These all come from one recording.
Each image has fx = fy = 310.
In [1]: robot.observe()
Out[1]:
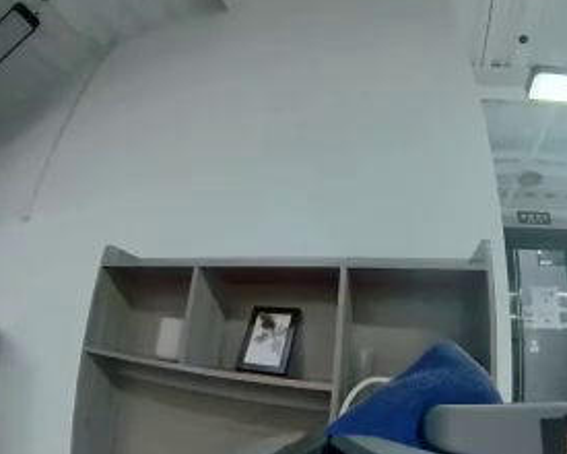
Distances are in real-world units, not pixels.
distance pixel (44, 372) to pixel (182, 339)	32.5 in
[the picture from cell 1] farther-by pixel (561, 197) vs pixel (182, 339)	72.8 in
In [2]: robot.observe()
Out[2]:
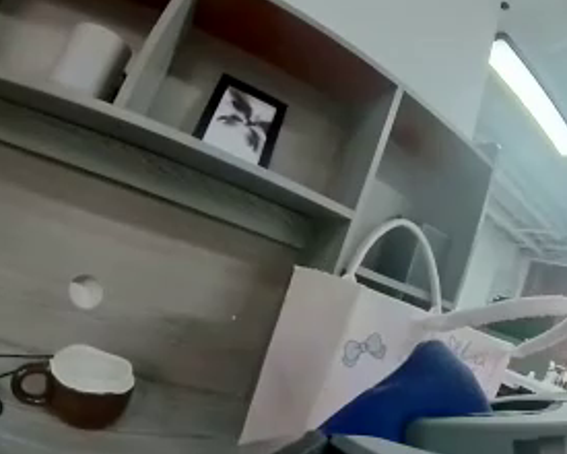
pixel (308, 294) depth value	12.7 in
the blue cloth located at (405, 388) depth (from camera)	6.3 in
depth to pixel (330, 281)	11.8 in
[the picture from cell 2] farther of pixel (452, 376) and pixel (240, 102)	pixel (240, 102)
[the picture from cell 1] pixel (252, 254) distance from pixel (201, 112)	26.5 in
